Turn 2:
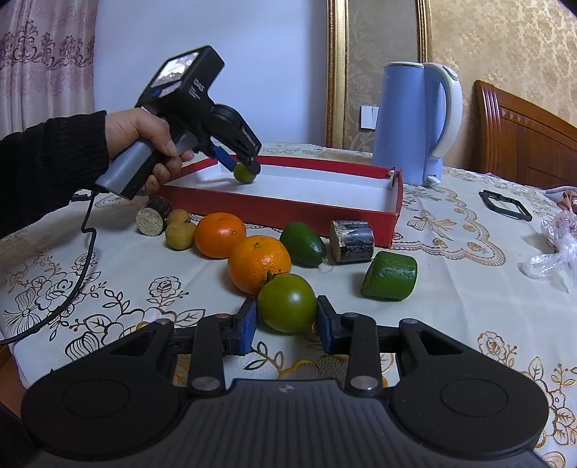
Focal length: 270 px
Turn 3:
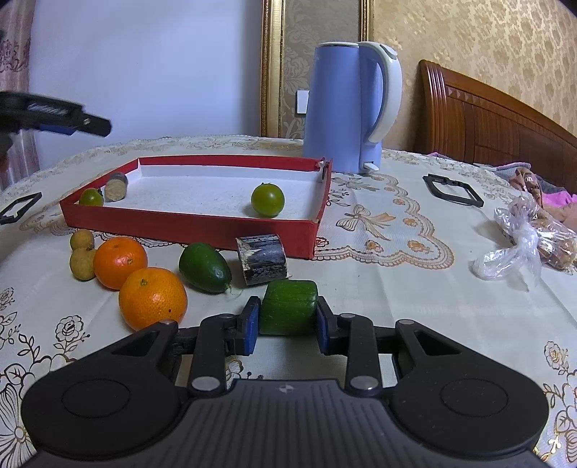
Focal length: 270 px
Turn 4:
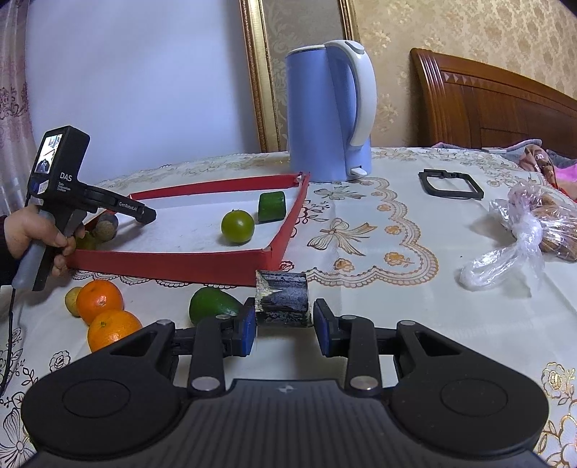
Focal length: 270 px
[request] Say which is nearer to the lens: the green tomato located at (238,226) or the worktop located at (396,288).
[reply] The worktop
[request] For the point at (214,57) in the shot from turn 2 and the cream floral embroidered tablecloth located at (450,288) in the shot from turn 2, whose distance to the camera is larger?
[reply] The point at (214,57) in the shot from turn 2
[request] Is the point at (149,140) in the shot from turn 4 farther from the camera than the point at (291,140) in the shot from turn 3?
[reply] Yes
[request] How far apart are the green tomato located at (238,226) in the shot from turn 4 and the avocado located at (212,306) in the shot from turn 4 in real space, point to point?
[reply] About 12.6 cm
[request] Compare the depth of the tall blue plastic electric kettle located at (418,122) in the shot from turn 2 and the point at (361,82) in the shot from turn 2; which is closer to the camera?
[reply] The tall blue plastic electric kettle located at (418,122) in the shot from turn 2
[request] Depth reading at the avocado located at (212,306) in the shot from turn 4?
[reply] About 15.3 cm
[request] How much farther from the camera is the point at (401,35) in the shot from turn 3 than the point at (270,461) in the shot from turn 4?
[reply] 75.2 cm
